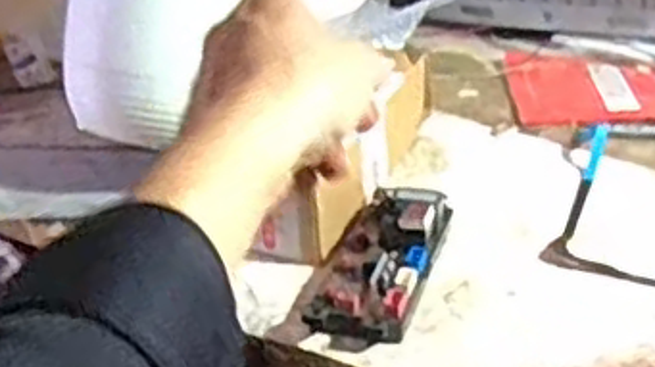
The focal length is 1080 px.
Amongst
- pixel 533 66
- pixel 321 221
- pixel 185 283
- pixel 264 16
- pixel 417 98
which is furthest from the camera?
pixel 533 66

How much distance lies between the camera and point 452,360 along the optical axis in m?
0.578

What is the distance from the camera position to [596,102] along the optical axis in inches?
33.82

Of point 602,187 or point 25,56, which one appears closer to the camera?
point 602,187

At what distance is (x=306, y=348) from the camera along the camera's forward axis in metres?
0.591

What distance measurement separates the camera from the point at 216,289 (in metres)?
0.340

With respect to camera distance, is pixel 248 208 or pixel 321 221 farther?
pixel 321 221

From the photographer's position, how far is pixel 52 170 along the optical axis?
0.814 metres

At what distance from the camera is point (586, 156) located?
771 mm

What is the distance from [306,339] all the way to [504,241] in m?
0.156

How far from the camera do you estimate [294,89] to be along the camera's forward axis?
0.412 m

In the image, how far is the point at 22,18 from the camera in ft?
3.083

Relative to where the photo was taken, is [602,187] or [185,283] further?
[602,187]

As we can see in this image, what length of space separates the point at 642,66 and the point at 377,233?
14.03 inches

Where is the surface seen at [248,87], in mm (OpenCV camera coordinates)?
(-29, -36, 403)

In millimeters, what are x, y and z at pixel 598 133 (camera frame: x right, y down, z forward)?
(183, -33, 770)

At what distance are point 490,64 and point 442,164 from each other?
19.0cm

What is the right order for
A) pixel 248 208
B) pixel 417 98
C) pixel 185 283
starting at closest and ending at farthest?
1. pixel 185 283
2. pixel 248 208
3. pixel 417 98

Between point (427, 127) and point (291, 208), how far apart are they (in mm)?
196

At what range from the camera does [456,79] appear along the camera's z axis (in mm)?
921

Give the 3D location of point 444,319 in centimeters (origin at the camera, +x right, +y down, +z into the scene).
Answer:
(6.5, 7.6, 61.5)

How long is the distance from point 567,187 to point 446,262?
11.9cm

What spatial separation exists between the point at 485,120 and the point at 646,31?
181 mm
